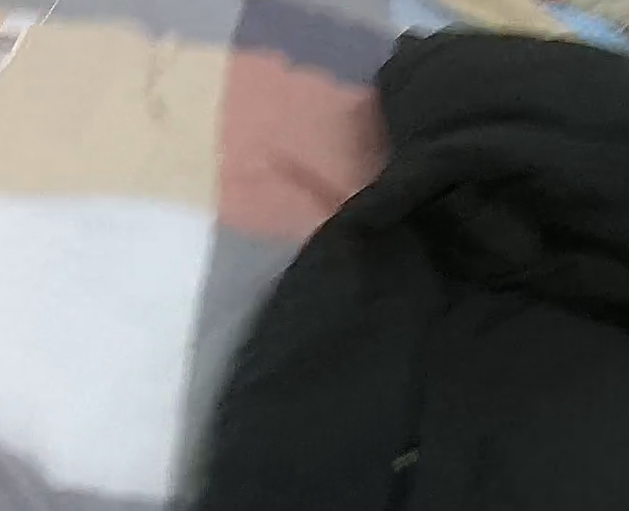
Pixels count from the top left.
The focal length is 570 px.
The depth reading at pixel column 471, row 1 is 738 millimetres.
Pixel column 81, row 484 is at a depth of 213 millimetres.
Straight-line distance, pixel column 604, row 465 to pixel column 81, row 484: 247 millimetres.
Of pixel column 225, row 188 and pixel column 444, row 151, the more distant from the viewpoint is pixel column 225, row 188.
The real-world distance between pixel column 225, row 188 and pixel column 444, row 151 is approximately 137 millimetres.
